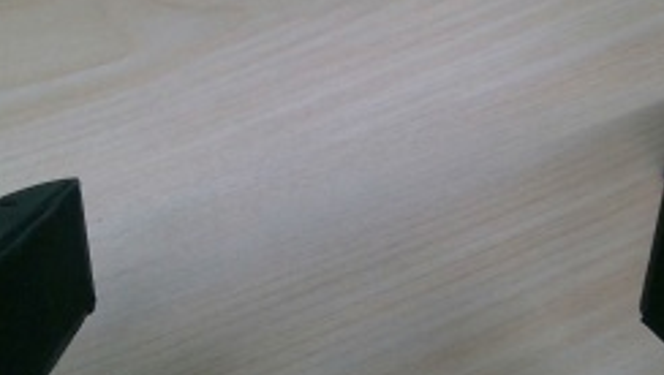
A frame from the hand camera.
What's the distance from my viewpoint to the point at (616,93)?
0.155 m
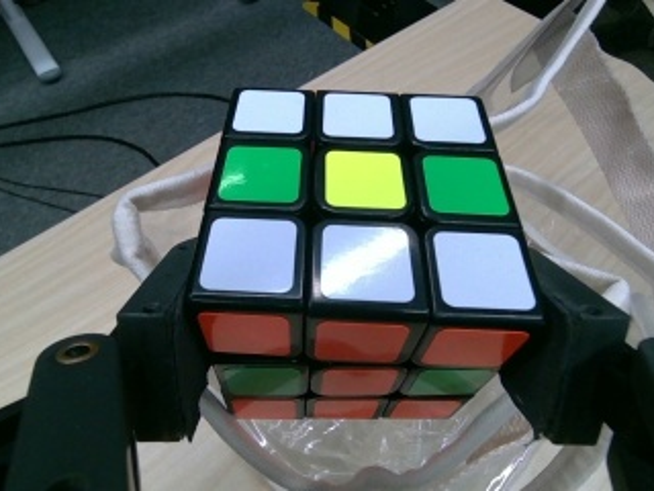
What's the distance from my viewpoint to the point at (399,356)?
0.083 m
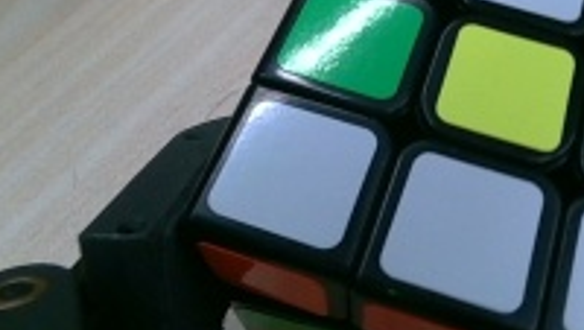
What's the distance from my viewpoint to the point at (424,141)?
0.063 m
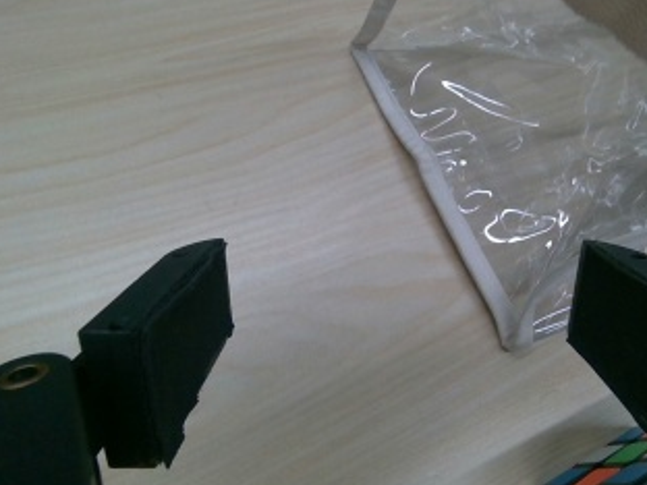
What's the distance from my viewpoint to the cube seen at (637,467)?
0.155 m
